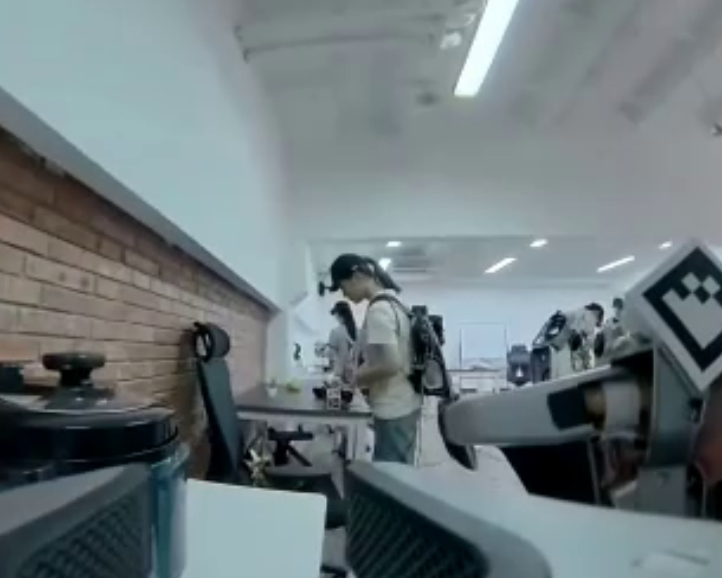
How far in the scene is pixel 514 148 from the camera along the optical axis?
3650 millimetres

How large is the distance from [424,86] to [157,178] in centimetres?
253.6

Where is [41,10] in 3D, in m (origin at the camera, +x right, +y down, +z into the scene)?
(-0.513, -0.512, 0.364)

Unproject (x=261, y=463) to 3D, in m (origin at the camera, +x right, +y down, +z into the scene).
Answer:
(-0.360, 0.688, 1.274)

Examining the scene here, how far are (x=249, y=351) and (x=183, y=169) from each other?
1709mm

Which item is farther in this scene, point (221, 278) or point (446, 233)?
point (446, 233)

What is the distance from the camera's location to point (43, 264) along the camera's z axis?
0.562 metres

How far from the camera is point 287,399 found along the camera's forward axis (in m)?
2.088

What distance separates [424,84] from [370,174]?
1.009 m

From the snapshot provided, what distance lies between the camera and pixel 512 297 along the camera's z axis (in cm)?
554.8

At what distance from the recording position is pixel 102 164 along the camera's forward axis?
1.968 feet

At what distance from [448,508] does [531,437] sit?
11.8 centimetres

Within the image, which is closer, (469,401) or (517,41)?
(469,401)

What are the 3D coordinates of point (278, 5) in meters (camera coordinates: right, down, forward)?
(-0.431, -1.885, 1.978)

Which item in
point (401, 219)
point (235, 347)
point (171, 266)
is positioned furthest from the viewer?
point (401, 219)

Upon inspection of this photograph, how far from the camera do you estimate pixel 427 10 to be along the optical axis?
1.740 m

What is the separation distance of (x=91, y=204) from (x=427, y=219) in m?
3.054

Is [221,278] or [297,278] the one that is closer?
[221,278]

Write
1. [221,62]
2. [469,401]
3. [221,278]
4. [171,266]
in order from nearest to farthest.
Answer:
[469,401] → [171,266] → [221,62] → [221,278]

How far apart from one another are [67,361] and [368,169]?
11.350ft

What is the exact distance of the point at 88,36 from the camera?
507 mm

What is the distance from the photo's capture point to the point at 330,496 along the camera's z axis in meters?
1.311

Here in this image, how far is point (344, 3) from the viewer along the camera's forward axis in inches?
82.19
